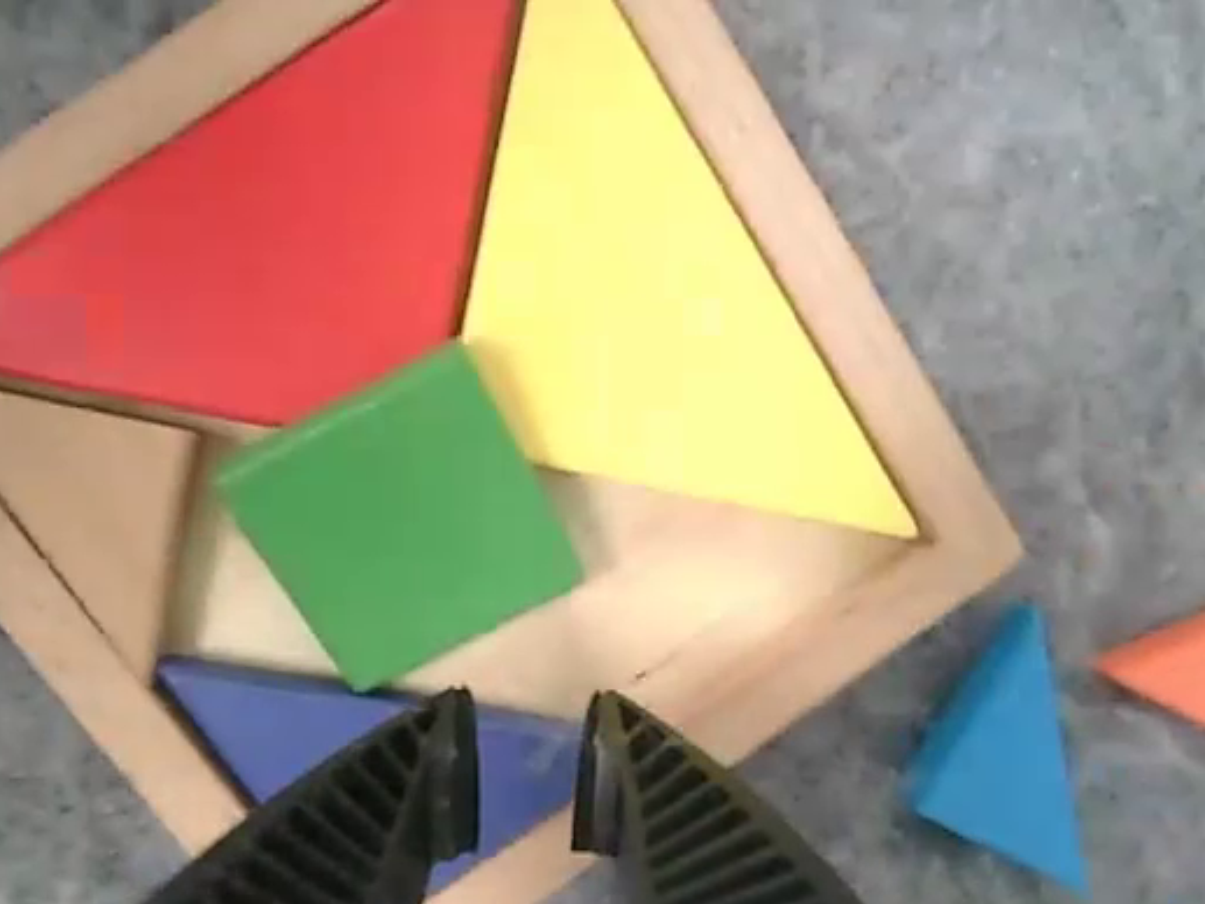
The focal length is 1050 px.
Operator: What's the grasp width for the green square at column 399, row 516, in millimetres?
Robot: 36
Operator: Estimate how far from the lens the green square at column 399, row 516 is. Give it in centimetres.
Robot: 13.6
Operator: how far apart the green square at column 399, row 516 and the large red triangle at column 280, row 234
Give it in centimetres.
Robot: 3.8
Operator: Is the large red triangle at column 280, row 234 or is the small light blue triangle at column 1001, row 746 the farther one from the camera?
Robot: small light blue triangle
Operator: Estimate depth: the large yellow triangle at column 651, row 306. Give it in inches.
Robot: 5.5
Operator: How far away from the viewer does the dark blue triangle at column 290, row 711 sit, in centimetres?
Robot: 14.2
